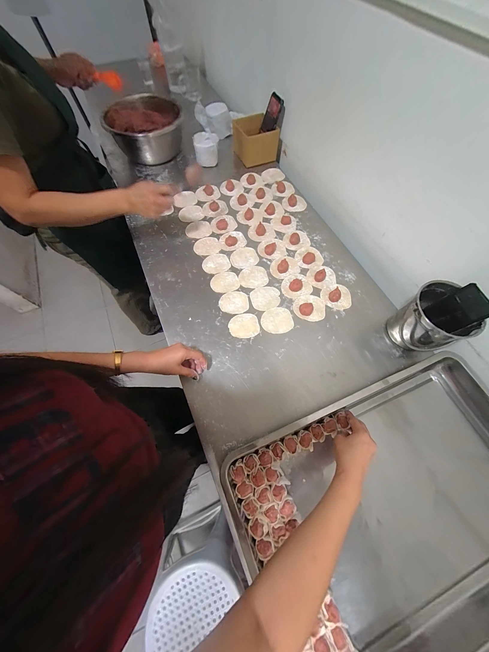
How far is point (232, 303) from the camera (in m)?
0.611
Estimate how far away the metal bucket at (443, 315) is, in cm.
52.2
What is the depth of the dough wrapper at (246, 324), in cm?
57.9
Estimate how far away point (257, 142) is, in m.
0.759
